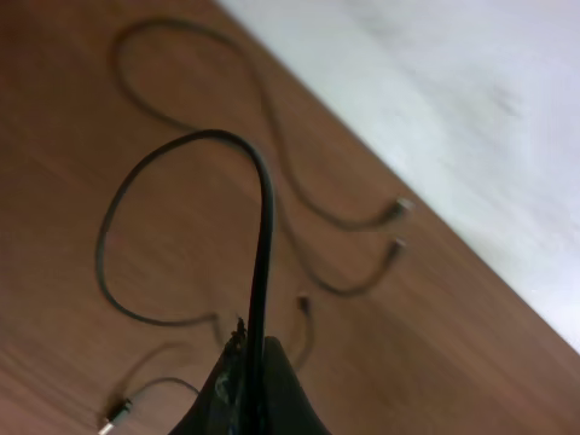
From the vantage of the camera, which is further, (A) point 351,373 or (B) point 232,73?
(A) point 351,373

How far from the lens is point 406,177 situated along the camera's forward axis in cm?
52.2

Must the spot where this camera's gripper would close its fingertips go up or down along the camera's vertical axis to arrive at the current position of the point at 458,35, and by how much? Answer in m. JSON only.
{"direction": "up", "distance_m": 0.183}

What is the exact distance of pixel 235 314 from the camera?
404mm

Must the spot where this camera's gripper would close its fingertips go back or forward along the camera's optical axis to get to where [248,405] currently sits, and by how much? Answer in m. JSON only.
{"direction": "back", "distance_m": 0.031}

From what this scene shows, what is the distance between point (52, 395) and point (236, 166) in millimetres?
274

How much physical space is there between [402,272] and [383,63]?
10.15 inches

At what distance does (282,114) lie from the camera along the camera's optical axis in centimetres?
45.3

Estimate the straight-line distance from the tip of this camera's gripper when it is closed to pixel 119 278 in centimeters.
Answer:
30.3

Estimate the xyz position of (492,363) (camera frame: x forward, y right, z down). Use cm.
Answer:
(57.1, 28.5, 20.6)

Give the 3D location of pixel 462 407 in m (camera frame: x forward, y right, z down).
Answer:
(0.538, 0.229, 0.255)

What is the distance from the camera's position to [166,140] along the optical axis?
1.274ft

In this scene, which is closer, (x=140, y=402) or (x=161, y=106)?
(x=140, y=402)

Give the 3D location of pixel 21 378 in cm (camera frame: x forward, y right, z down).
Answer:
(31.3, -22.7, 13.7)

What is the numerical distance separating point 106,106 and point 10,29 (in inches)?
4.06

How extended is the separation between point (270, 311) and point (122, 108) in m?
0.257

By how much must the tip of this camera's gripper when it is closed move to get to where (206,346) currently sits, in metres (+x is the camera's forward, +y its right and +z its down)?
(0.293, -0.077, 0.095)

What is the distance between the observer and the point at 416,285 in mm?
521

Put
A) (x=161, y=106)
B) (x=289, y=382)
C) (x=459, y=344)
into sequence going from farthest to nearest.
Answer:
1. (x=459, y=344)
2. (x=161, y=106)
3. (x=289, y=382)

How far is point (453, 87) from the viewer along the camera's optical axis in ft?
1.221

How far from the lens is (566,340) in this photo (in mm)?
652

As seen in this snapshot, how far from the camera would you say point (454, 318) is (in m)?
0.547

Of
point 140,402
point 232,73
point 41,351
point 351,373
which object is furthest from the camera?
point 351,373

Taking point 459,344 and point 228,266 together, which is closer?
point 228,266

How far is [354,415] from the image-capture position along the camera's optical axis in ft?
1.509

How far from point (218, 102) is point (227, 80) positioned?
29 millimetres

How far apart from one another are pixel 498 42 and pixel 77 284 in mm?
406
